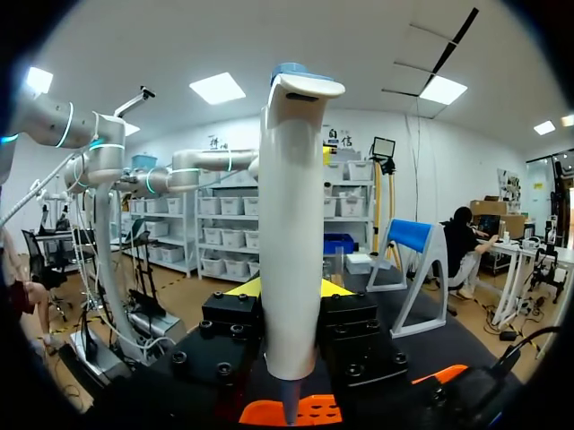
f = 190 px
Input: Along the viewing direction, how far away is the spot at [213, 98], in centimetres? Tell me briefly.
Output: In this image, the depth of the spot at [213, 98] is roughly 217.5 centimetres.
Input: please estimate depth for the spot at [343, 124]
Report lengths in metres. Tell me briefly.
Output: From the lens, the spot at [343, 124] is about 2.617 metres away.
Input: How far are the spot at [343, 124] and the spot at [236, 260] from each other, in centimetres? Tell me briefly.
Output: The distance from the spot at [343, 124] to the spot at [236, 260] is 257.4 centimetres.
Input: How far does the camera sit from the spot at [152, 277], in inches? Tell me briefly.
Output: From the viewpoint of this photo, the spot at [152, 277] is 87.0 inches away.
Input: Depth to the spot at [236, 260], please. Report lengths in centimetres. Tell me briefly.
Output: The range from the camera to the spot at [236, 260] is 257.2 centimetres.
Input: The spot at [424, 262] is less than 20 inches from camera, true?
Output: yes
